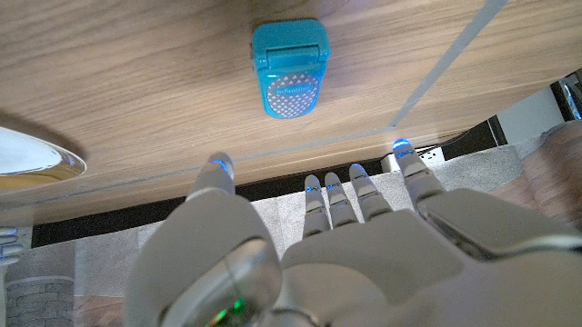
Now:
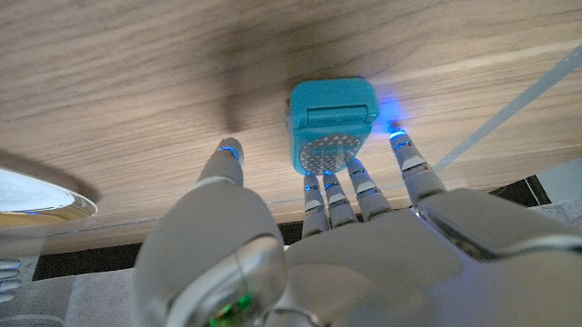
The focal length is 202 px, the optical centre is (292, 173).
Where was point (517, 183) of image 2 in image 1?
[480, 125]
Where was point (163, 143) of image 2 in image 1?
[141, 93]
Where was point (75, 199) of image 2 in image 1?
[62, 157]
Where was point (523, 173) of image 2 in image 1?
[483, 115]
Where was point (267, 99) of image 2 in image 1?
[233, 43]
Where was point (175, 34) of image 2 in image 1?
out of view
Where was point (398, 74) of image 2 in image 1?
[349, 15]
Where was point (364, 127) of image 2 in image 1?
[319, 66]
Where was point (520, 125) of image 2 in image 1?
[468, 65]
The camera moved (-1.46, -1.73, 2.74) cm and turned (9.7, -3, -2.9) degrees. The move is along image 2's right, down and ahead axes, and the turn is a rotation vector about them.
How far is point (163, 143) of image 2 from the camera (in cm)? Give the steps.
In image 1: (141, 93)
Lens distortion: small, but non-square pixels can throw off triangulation
Estimated depth ≈ 16.7 cm
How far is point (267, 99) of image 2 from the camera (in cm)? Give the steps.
In image 1: (233, 43)
Lens distortion: small, but non-square pixels can throw off triangulation
Estimated depth ≈ 13.3 cm
